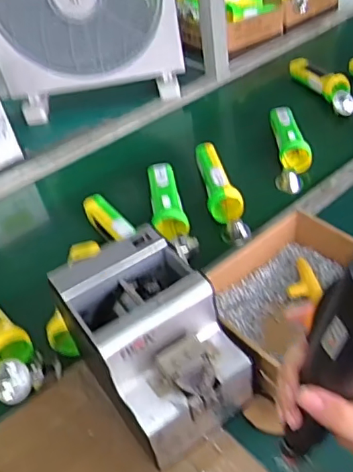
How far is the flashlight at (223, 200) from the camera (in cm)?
82.6
